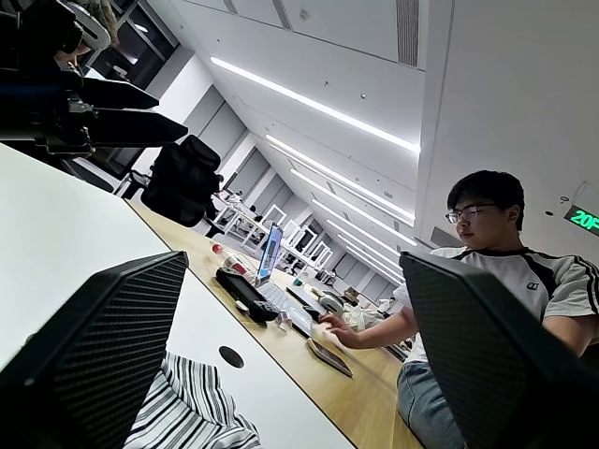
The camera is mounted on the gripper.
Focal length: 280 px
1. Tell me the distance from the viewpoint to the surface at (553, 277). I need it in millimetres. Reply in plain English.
Looking through the camera, the surface at (553, 277) is about 819 millimetres away.
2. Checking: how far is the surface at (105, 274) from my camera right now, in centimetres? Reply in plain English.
The depth of the surface at (105, 274) is 6.9 centimetres.
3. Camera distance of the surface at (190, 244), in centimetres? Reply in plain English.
The camera sees the surface at (190, 244) at a depth of 90.0 centimetres.
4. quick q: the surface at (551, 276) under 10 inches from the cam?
No
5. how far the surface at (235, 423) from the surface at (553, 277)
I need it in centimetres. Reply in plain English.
The vector from the surface at (235, 423) to the surface at (553, 277) has a length of 95.3 centimetres.
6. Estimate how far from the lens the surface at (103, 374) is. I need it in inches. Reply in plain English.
From the lens, the surface at (103, 374) is about 2.5 inches away.
